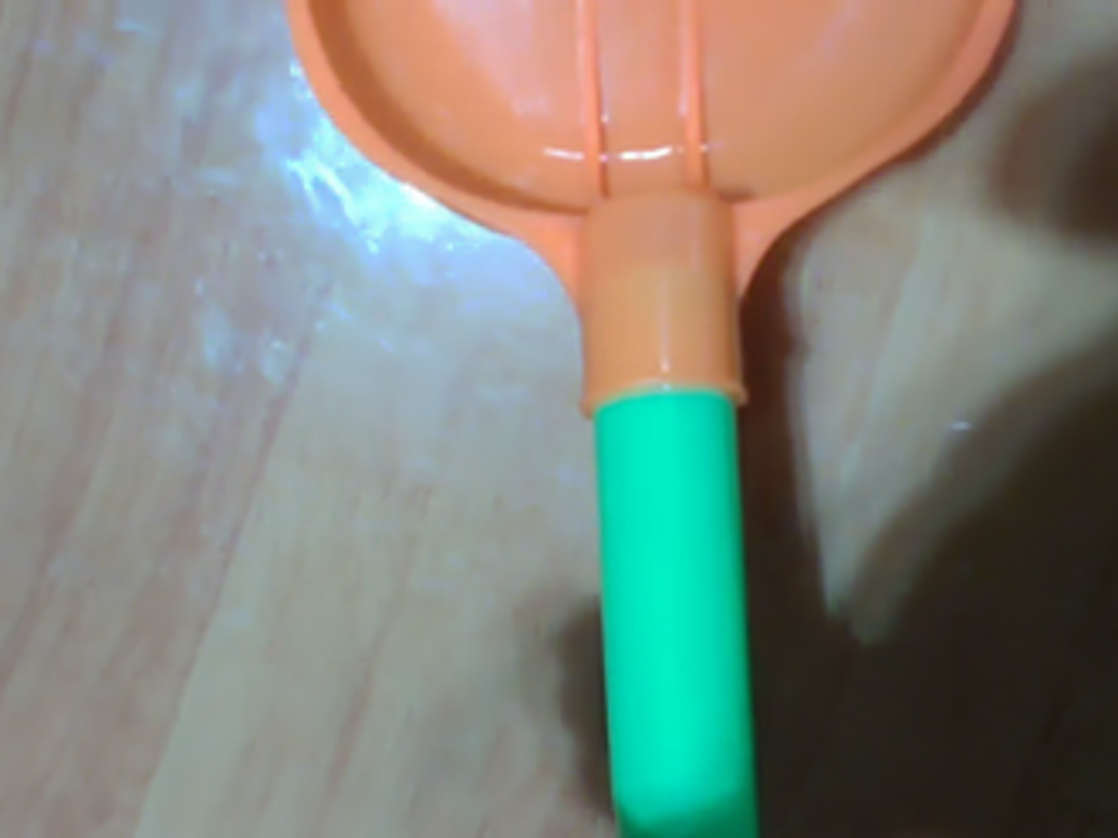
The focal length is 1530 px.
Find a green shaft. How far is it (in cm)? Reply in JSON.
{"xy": [663, 434], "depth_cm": 18.5}
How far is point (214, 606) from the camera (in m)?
0.295
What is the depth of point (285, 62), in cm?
26.6
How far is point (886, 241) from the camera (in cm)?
25.7
